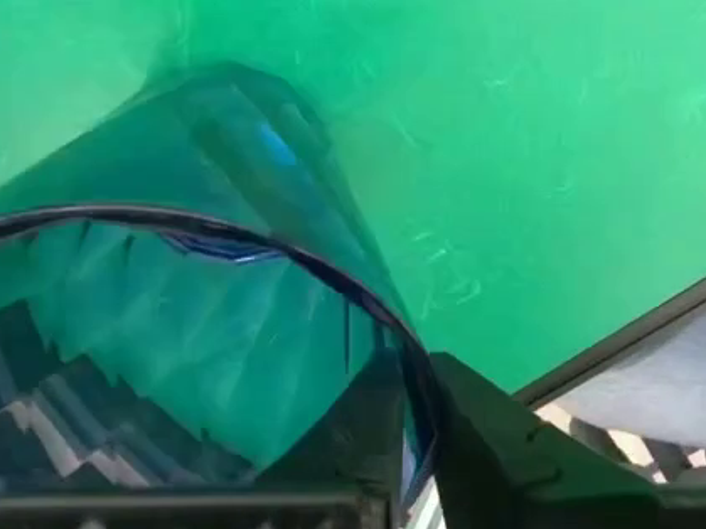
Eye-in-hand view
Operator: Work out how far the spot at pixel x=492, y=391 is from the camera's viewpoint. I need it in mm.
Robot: The spot at pixel x=492, y=391 sits about 85 mm away.
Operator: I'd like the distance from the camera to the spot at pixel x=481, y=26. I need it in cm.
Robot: It's 19.8 cm away.
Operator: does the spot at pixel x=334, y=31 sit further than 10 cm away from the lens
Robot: Yes
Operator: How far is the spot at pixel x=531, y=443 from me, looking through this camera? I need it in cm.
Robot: Estimated at 6.7 cm.
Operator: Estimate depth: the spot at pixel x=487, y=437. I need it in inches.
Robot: Roughly 2.7 in from the viewpoint.
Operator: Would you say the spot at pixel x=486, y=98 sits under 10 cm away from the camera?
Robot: No
